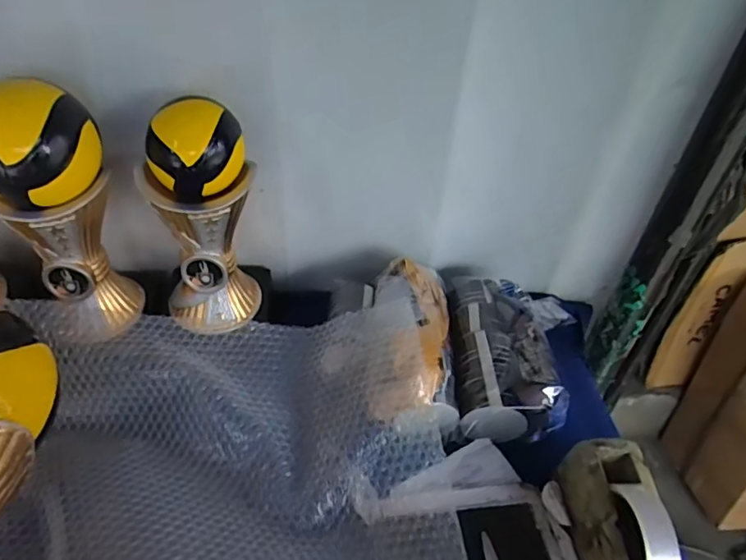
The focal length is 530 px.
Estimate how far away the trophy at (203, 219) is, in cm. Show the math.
Endpoints: (175, 98), (235, 329)
True size: about 28.2 cm
Size in the image = sqrt((235 - 175)^2 + (329 - 98)^2) = 239 px
Depth = focal length * true size / size in the image = 530 * 28.2 / 239 = 62.5 cm
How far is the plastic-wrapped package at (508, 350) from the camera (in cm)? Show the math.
Endpoints: (489, 278), (505, 442)
True size: about 21.1 cm
Size in the image = sqrt((505 - 489)^2 + (442 - 278)^2) = 165 px
Depth = focal length * true size / size in the image = 530 * 21.1 / 165 = 67.8 cm
